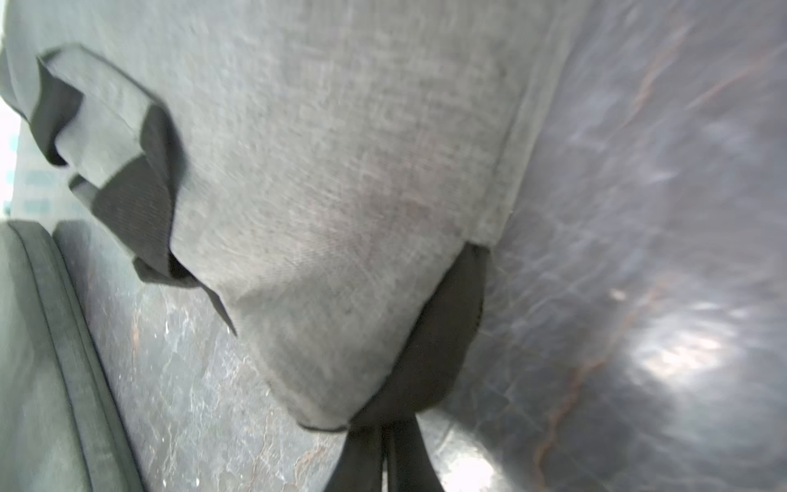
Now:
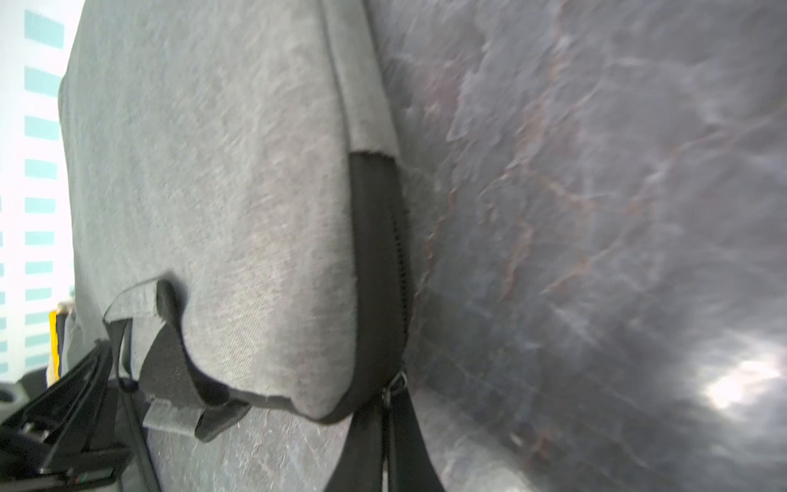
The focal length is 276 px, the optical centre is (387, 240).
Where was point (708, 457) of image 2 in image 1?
out of view
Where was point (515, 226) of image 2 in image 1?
[664, 25]
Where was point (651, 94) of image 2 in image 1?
out of view
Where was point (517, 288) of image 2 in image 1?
[653, 105]
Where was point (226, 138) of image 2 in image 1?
out of view
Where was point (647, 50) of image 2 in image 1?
out of view
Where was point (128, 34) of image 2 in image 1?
out of view
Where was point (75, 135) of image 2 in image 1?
out of view
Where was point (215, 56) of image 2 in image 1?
out of view
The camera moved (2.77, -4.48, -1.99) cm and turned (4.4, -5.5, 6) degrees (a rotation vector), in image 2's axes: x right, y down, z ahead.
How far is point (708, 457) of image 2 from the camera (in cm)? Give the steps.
In image 1: out of view, so can't triangulate
Depth ≈ 6.0 cm
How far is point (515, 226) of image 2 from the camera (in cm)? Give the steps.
In image 1: (664, 25)
Lens distortion: small, but non-square pixels can throw off triangulation
Depth ≈ 8.1 cm
